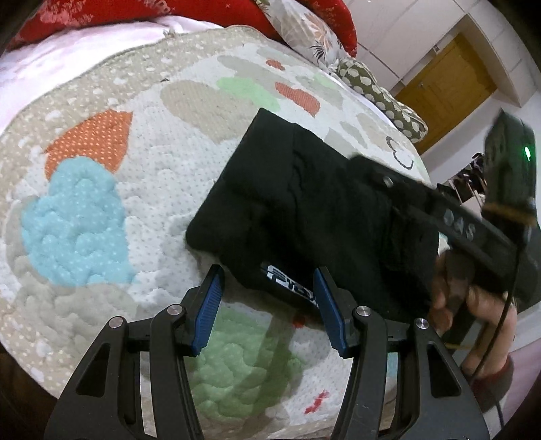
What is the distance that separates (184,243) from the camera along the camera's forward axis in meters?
0.124

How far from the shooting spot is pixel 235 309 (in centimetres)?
12.0

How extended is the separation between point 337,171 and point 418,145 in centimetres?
334.8

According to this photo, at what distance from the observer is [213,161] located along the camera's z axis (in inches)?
6.44

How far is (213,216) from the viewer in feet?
0.389

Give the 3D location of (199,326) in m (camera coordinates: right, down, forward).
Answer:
(-0.026, 0.040, 0.069)

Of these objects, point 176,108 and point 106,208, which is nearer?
point 106,208

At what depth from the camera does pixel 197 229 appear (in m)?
0.120

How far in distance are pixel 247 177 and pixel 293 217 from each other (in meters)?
0.037

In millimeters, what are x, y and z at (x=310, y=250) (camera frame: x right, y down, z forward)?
(27, 18, 129)

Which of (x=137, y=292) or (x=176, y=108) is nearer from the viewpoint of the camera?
(x=137, y=292)

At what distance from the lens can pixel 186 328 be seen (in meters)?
0.067

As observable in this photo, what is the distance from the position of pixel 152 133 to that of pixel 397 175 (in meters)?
0.191

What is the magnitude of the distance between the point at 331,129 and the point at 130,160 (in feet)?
0.943

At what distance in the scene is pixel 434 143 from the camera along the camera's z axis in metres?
2.247

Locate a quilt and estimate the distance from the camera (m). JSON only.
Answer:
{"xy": [101, 189], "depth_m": 0.104}

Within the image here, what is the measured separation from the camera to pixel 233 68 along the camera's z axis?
267 millimetres

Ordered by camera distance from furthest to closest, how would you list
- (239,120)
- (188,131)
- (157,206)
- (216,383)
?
1. (239,120)
2. (188,131)
3. (157,206)
4. (216,383)
